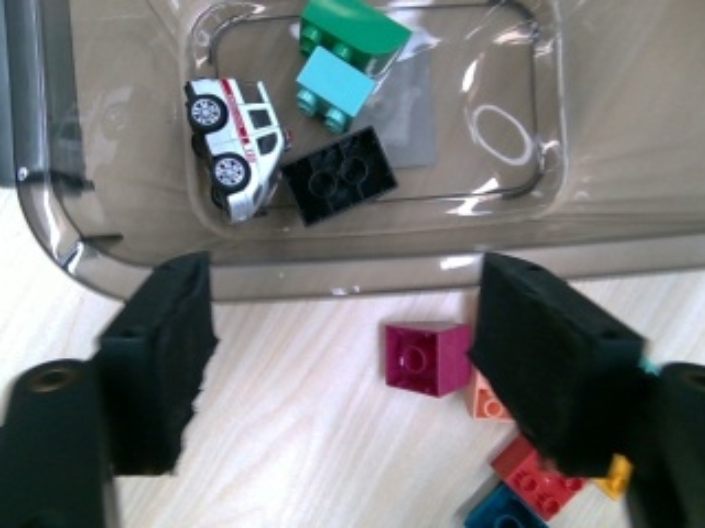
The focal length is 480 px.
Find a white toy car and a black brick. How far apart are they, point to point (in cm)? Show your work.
White toy car: pixel (236, 144), depth ≈ 20.7 cm
Black brick: pixel (338, 179), depth ≈ 22.7 cm
Offset across the image ≈ 4.7 cm
Depth offset = 22.7 - 20.7 = 2.0 cm
Straight-line distance = √(offset across the image² + depth offset²) = √(4.7² + 2.0²) = 5.1 cm
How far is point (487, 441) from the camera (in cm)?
25.9
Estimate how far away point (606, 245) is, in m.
0.12
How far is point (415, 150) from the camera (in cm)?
24.9
